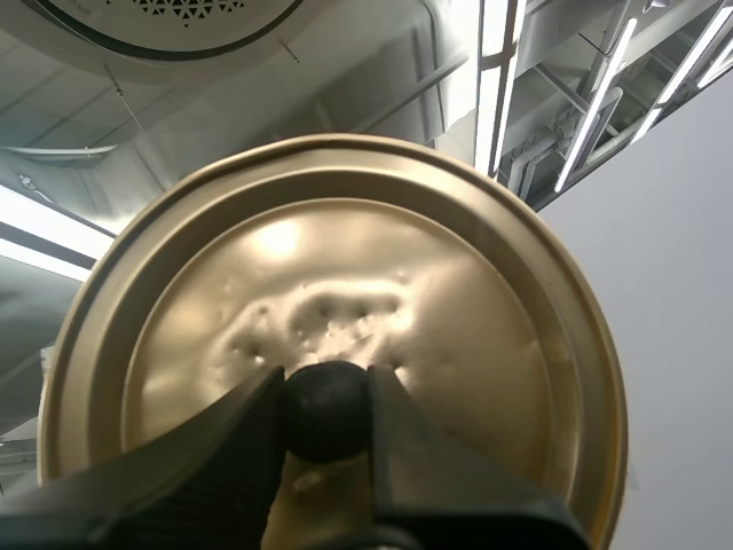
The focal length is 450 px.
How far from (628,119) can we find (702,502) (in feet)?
10.883

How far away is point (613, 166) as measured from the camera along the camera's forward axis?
77.0 cm

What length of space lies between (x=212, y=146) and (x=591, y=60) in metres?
2.220

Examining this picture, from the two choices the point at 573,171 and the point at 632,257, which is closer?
the point at 632,257

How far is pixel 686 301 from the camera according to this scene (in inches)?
24.02

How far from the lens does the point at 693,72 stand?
2554 mm

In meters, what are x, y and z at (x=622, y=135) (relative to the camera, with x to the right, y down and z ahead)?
(1.816, -0.965, 3.216)

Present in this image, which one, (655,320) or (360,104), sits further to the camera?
(360,104)

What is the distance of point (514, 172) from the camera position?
10.686 ft

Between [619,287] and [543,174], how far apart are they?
303.4 cm

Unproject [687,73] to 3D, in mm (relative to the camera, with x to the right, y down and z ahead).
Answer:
(1812, -1119, 2542)

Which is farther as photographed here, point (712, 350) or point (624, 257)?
point (624, 257)

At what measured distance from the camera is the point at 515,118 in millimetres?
2825

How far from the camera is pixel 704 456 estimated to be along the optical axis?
53.1 centimetres

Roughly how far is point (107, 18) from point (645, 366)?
30.05 inches

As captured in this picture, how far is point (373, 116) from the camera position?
170.3 centimetres

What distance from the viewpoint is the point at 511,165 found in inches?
127.23
